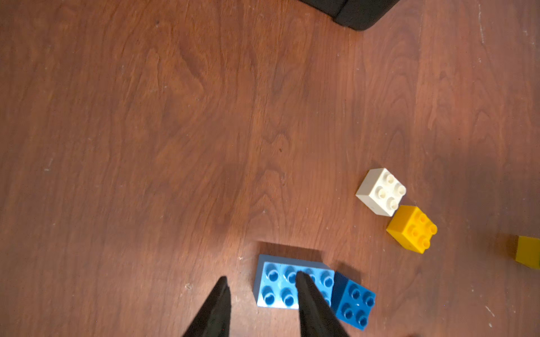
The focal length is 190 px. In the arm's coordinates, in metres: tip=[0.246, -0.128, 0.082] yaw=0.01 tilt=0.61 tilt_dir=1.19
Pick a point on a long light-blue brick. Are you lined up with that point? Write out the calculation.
Long light-blue brick: pixel (280, 288)
Where the gripper would land if lowered vertically: (247, 239)
Gap right in the image ≈ 0.024 m
Gap up in the image ≈ -0.032 m
Image right, in the arm's axes = (cos(yaw), sin(yaw)) = (cos(0.01), sin(0.01)) = (1.000, 0.010)
Image up, in the arm's axes = (-sin(yaw), cos(yaw)) = (-0.010, 1.000)
Move = gap right × image right + gap up × image up = 0.024 × (1.000, 0.010) + (-0.032) × (-0.010, 1.000) = (0.024, -0.032) m
Target = tip + move = (0.246, -0.128) + (0.024, -0.032) = (0.270, -0.160) m
Length of the move = √(0.024² + (-0.032)²) = 0.040 m
Lined up (within 0.02 m)? 0.040 ≥ 0.02, so no
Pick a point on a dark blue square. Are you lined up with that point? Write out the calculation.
Dark blue square: pixel (355, 305)
Where the gripper would land if lowered vertically: (247, 239)
Gap right in the image ≈ 0.091 m
Gap up in the image ≈ -0.053 m
Image right, in the arm's axes = (cos(yaw), sin(yaw)) = (cos(0.01), sin(0.01)) = (1.000, 0.010)
Image up, in the arm's axes = (-sin(yaw), cos(yaw)) = (-0.010, 1.000)
Move = gap right × image right + gap up × image up = 0.091 × (1.000, 0.010) + (-0.053) × (-0.010, 1.000) = (0.092, -0.052) m
Target = tip + move = (0.246, -0.128) + (0.092, -0.052) = (0.338, -0.180) m
Length of the move = √(0.092² + (-0.052)²) = 0.106 m
Lined up (within 0.02 m)? 0.106 ≥ 0.02, so no
